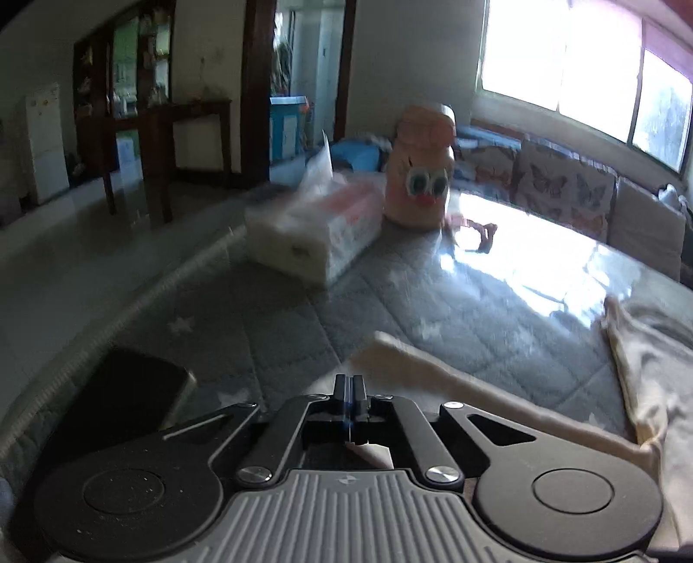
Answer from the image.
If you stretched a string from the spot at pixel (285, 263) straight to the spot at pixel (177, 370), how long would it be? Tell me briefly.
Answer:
It comes to 0.5 ft.
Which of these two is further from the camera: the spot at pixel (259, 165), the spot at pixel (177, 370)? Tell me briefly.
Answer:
I'd go with the spot at pixel (259, 165).
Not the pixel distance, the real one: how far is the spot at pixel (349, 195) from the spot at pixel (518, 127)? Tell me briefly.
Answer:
Roughly 8.0 ft.
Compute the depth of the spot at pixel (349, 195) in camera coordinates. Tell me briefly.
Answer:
Estimated at 1.0 ft.
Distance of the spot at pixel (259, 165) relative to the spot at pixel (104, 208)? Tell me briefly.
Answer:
Somewhere around 5.1 ft.
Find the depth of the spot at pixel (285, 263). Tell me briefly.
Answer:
The spot at pixel (285, 263) sits about 0.9 ft away.
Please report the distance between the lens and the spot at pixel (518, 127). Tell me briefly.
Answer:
That's 6.4 ft.
